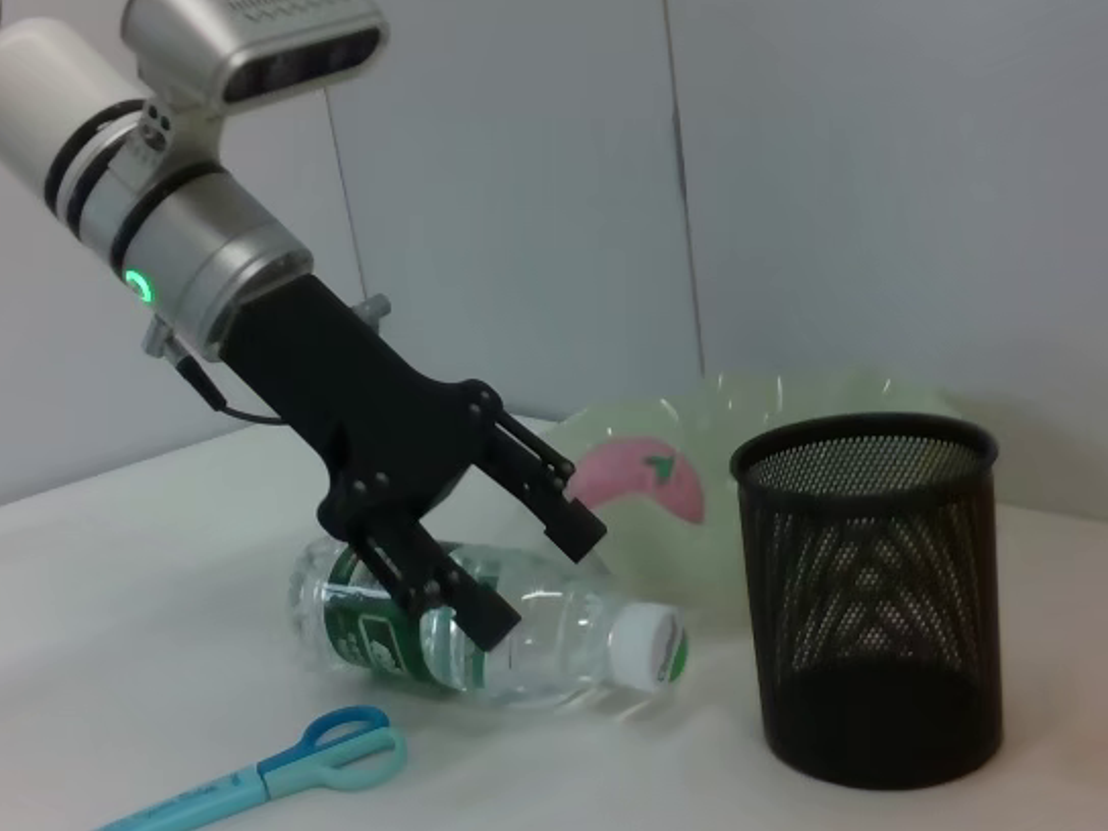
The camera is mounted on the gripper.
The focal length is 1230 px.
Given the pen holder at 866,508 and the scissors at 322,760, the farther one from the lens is the scissors.
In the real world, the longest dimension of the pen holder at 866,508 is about 12.7 centimeters.
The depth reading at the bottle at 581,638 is 46.4 centimeters.
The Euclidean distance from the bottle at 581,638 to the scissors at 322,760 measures 10.8 centimeters.
